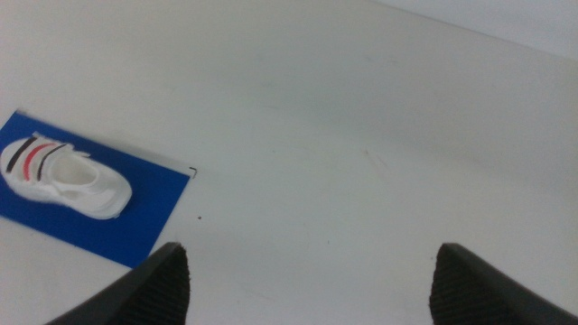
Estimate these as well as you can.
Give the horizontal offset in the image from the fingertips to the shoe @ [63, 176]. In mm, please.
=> 209 millimeters to the left
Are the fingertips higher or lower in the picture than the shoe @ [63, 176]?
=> Lower
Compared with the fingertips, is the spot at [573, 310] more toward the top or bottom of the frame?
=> Bottom
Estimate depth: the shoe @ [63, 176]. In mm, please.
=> About 367 millimeters
